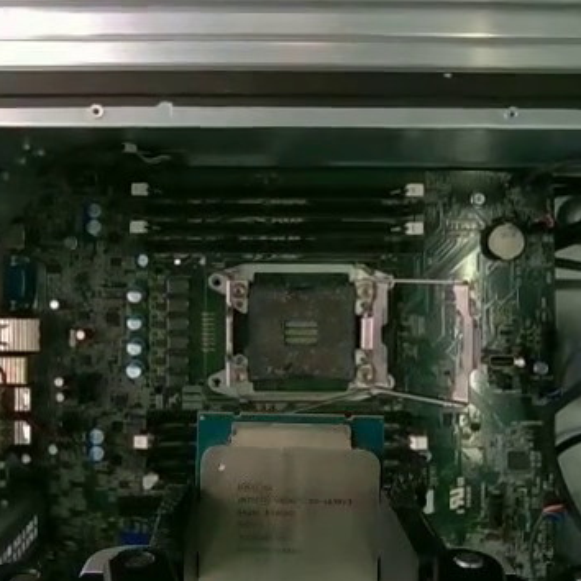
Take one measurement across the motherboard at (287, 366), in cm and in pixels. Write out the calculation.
Actual size ≈ 29.9 cm
Endpoints: (2, 356), (553, 376)
Size in the image = √((553 − 2)² + (376 − 356)²) = 551 px
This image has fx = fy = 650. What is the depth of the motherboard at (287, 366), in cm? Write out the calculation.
Depth = focal length × actual size ÷ size in the image = 650 × 29.9 ÷ 551 = 35.3 cm
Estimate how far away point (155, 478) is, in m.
0.353
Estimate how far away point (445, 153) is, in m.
0.314
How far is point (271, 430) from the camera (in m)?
0.159
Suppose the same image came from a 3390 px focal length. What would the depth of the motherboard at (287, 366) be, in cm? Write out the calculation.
Depth = focal length × actual size ÷ size in the image = 3390 × 29.9 ÷ 551 = 184.0 cm
